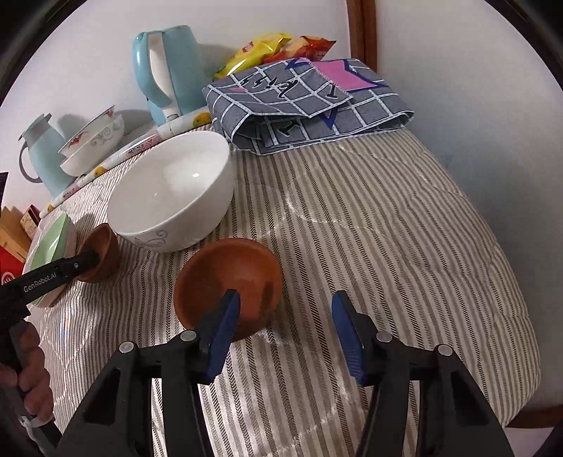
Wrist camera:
(1) What is the depth value of the spot at (x=375, y=318) (centimeters)?
Solution: Approximately 13.0 centimeters.
(2) Determine the distance from the spot at (x=246, y=85) to the spot at (x=224, y=208). Report lengths in centimeters.
Solution: Best guess: 22.2 centimeters.
(3) Tell me how far into the scene the spot at (x=335, y=392) sits, measured from the camera. Report lengths in centimeters.
Solution: Approximately 10.8 centimeters.
(4) How far is the spot at (x=133, y=321) from where the picture was taken (centimeters)?
Solution: It's roughly 14.6 centimeters from the lens.
(5) Out of the spot at (x=109, y=303) and the spot at (x=246, y=85), which one is the farther away?
Solution: The spot at (x=246, y=85) is the more distant one.
(6) I'm wondering how far the spot at (x=109, y=303) is from the spot at (x=130, y=332). Report lengths in centimeters.
Solution: ~4.9 centimeters
(7) How far is the spot at (x=224, y=208) from me, looking through this camera (centimeters)?
Solution: Its depth is about 16.3 centimeters.
